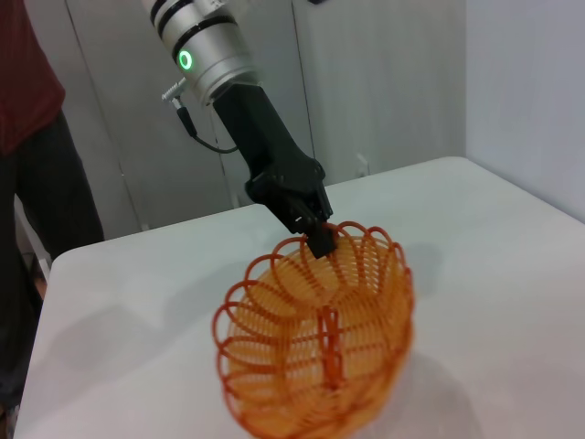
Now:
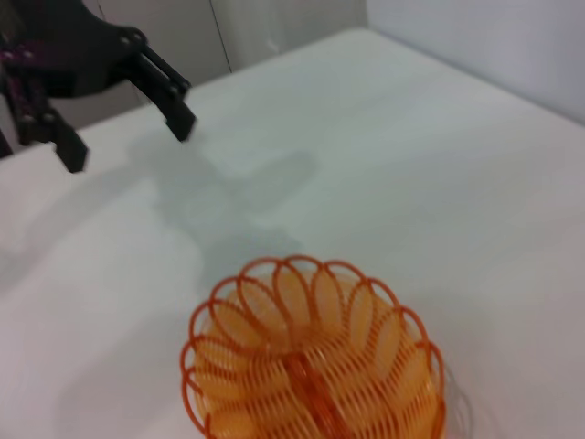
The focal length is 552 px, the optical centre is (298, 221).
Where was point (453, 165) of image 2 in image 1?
[551, 307]
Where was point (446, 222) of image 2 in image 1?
[542, 366]
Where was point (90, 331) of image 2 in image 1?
[173, 418]
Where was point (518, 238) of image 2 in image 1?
out of view
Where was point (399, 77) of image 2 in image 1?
[496, 210]
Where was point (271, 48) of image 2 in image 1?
[362, 164]
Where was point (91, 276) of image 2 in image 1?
[180, 362]
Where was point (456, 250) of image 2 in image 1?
[553, 398]
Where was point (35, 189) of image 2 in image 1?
[139, 270]
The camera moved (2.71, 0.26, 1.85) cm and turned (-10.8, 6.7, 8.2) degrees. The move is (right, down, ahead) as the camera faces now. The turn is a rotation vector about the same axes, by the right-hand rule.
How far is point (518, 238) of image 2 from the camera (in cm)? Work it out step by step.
Same point in image 1: out of view, so can't triangulate
Depth ≈ 44.1 cm
